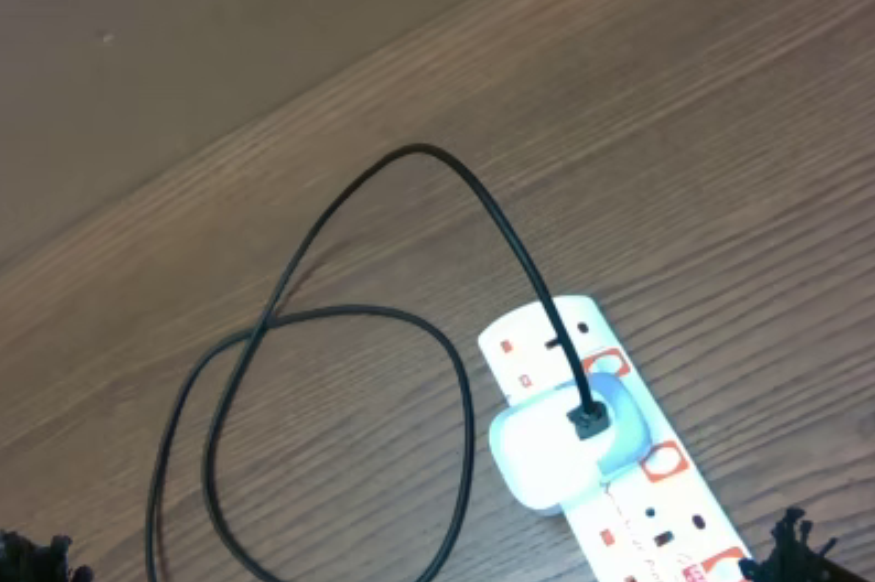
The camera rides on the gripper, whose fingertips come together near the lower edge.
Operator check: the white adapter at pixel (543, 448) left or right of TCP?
Right, that's it.
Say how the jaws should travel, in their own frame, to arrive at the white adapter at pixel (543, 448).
It's 2.3 inches to the right, 4.7 inches down and 7.9 inches forward.
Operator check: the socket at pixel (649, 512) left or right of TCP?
Right, that's it.
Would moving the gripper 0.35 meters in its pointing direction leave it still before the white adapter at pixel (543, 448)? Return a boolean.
false
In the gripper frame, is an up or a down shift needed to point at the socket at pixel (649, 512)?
In the gripper frame, the vertical direction toward the socket at pixel (649, 512) is down.
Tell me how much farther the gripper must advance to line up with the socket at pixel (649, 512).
About 7.6 inches along the axis.
